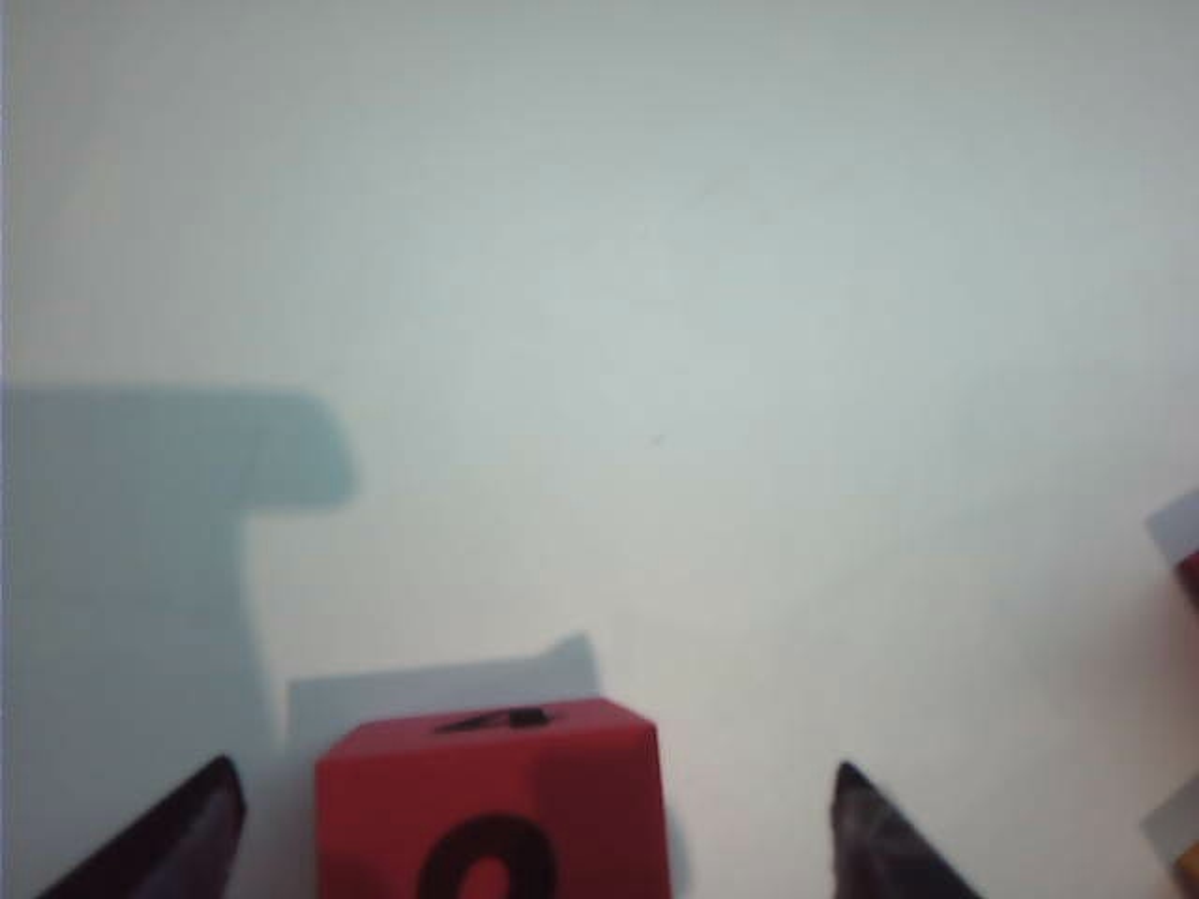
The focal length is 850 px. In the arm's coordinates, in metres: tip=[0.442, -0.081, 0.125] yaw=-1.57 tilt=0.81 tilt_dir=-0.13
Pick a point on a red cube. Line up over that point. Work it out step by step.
Red cube: pixel (510, 804)
Going straight down, the gripper lands at: (519, 772)
Gap right in the image ≈ -0.001 m
Gap up in the image ≈ -0.005 m
Image right, in the arm's axes = (cos(yaw), sin(yaw)) = (cos(-1.57), sin(-1.57)) = (0.001, -1.000)
Image up, in the arm's axes = (-sin(yaw), cos(yaw)) = (1.000, 0.001)
Move = gap right × image right + gap up × image up = -0.001 × (0.001, -1.000) + (-0.005) × (1.000, 0.001) = (-0.005, 0.001) m
New position = tip + move = (0.442, -0.081) + (-0.005, 0.001) = (0.437, -0.080) m
Distance to move = √((-0.005)² + 0.001²) = 0.005 m
Already lined up (within 0.02 m)? 0.005 < 0.02, so yes
